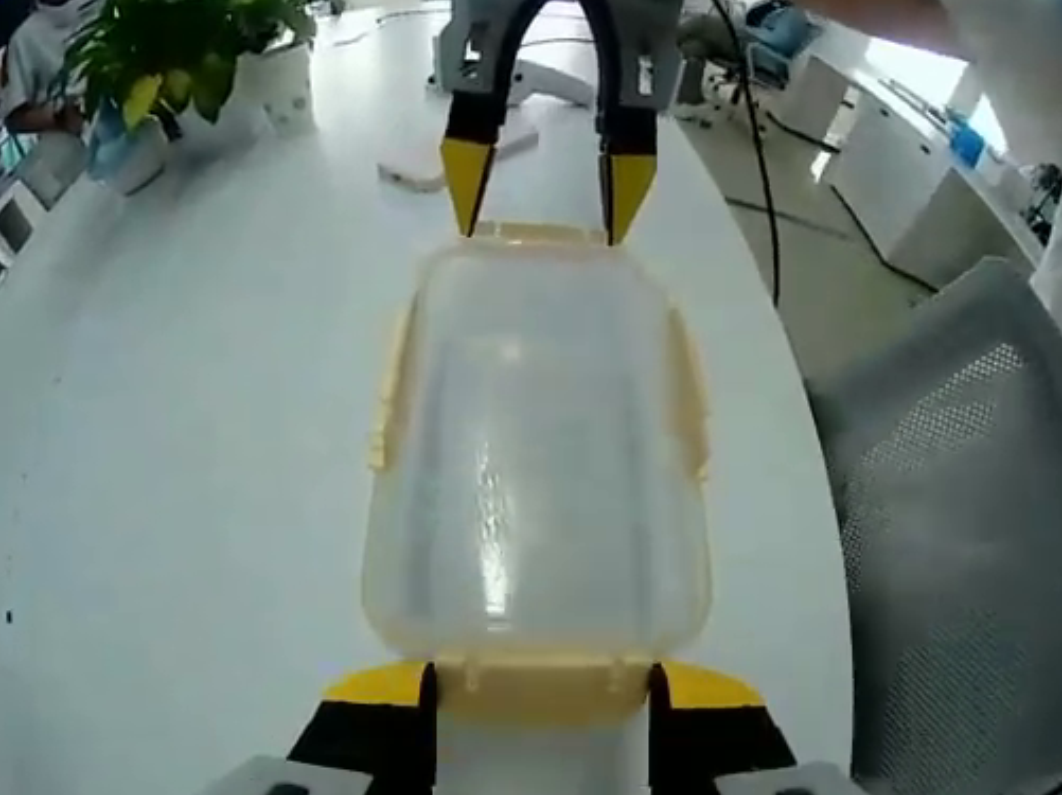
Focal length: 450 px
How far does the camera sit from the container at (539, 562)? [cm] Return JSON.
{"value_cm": 18.0}
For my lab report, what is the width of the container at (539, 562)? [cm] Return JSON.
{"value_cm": 15.5}
